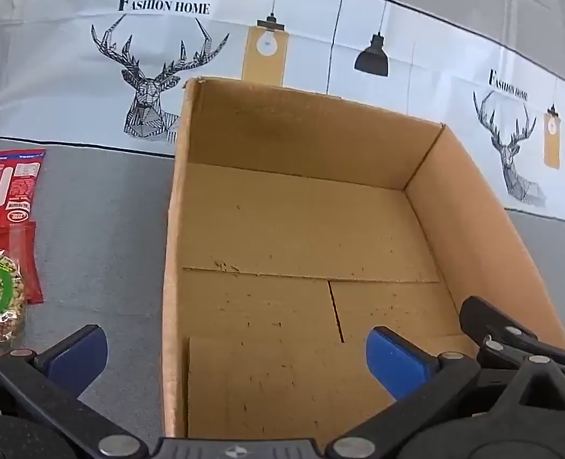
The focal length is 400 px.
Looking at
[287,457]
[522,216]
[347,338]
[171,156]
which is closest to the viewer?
[287,457]

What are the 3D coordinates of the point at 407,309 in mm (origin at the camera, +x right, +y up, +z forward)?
(120, -75, 361)

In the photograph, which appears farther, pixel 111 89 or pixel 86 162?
pixel 111 89

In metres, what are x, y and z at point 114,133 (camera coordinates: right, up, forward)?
(-0.202, 0.118, 0.445)

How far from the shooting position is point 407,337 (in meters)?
0.341

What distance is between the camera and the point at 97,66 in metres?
0.460

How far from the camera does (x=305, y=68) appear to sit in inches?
21.72

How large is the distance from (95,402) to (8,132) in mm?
349

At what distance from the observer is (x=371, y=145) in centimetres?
41.8

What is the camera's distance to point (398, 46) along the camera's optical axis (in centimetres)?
56.4

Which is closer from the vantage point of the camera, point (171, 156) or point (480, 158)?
point (171, 156)

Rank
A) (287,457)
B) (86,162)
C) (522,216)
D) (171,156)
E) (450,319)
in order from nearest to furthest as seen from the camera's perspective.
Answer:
(287,457), (450,319), (86,162), (171,156), (522,216)

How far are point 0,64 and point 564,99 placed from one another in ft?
3.436

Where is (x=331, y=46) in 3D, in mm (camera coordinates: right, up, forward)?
(77, 270, 548)

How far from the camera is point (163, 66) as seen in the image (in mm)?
493

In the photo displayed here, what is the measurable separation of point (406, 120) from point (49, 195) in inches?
14.88

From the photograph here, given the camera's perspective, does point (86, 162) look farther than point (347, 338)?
Yes

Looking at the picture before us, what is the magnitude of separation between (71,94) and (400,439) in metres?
0.543

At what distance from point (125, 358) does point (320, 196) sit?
25.8 centimetres

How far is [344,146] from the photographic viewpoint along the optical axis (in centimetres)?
41.4

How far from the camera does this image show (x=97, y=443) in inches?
2.26

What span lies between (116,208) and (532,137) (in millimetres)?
750

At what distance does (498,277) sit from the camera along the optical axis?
0.327 meters
